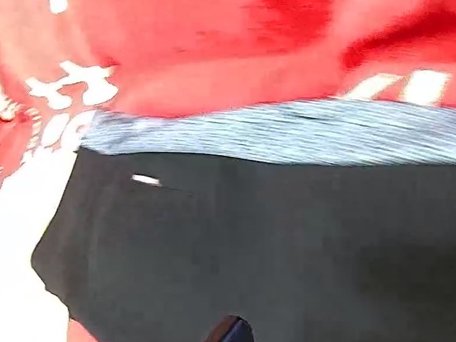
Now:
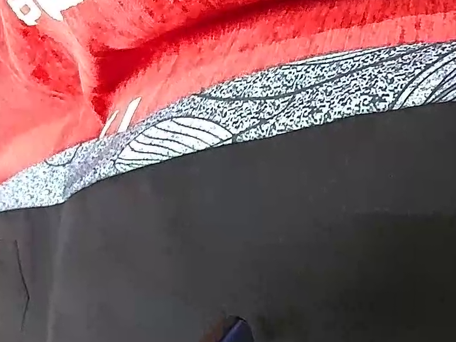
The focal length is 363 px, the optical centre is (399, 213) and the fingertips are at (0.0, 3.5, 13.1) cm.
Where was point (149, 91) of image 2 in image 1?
out of view
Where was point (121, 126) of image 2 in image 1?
[410, 97]
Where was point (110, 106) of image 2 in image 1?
[368, 63]
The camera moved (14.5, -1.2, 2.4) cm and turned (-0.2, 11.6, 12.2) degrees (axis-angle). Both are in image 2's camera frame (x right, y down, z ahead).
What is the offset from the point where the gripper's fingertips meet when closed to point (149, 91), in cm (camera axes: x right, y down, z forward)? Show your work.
Match in image 1: out of view, so can't triangulate
Depth ~ 18.9 cm
Right of the camera ~ -16.7 cm
Down from the camera ~ -8.2 cm
Offset = (right, down, depth) - fingertips = (-16.7, -8.2, 18.9) - (0.0, 3.5, 13.1) = (-16.7, -11.7, 5.8) cm
Between the fingers? no
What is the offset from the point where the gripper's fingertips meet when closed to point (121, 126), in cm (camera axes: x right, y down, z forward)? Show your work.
Match in image 1: (410, 97)
Lens distortion: too large to triangulate
Depth ~ 18.7 cm
Right of the camera ~ -18.9 cm
Down from the camera ~ -5.9 cm
Offset = (right, down, depth) - fingertips = (-18.9, -5.9, 18.7) - (0.0, 3.5, 13.1) = (-18.9, -9.4, 5.6) cm
Between the fingers? no
